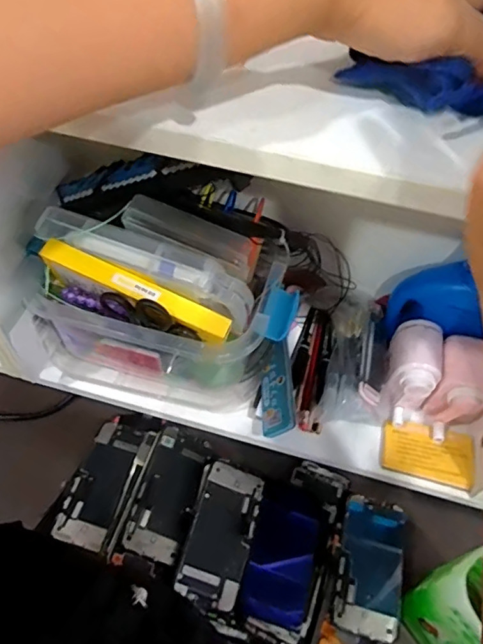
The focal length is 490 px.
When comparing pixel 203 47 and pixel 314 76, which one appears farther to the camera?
pixel 314 76

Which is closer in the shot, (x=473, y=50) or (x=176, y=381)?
(x=473, y=50)

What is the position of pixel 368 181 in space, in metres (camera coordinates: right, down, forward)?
(0.062, -0.068, 0.237)

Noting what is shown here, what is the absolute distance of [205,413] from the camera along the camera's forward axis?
1.757ft

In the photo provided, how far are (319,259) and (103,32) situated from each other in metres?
0.373

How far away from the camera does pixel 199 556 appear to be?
0.519 m

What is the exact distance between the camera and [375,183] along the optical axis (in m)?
0.237

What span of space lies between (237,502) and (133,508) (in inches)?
4.56

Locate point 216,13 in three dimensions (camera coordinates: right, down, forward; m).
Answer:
(-0.010, -0.121, 0.192)

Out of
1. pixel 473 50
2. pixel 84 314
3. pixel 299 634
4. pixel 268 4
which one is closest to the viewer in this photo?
pixel 268 4

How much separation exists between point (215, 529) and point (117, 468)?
0.134m

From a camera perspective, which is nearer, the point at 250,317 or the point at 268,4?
the point at 268,4

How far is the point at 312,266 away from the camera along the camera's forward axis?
54.4 cm

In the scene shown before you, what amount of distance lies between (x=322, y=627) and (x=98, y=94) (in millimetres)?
534

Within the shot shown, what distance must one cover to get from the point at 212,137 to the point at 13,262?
30.6 centimetres

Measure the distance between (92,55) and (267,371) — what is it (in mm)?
384

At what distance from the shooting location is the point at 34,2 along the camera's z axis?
0.161 metres

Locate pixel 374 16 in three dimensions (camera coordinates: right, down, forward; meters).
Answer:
(0.061, -0.139, 0.222)

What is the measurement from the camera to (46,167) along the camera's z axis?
0.464 metres

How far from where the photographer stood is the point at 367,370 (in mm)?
513

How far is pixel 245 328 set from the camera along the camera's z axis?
1.477 ft

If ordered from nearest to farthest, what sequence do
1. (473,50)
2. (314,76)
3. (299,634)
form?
(473,50)
(314,76)
(299,634)

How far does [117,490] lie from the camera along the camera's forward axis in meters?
0.558
